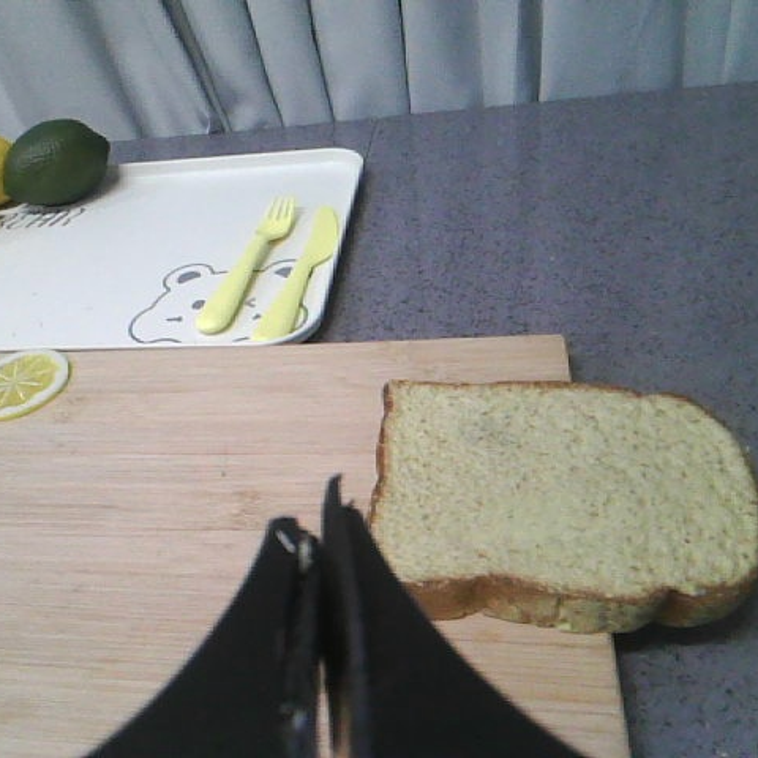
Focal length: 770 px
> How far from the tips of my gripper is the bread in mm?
roughly 197 mm
